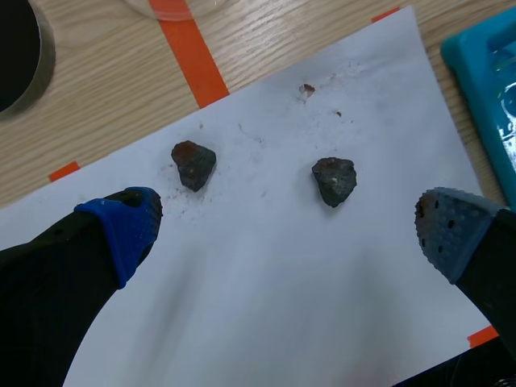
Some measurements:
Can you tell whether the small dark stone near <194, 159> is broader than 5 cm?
no
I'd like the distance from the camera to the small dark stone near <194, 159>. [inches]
Around 6.9 in.
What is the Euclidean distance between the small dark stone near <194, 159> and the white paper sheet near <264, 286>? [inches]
Approximately 3.5 in.
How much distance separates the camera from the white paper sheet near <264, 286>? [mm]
I'd estimate 197 mm.
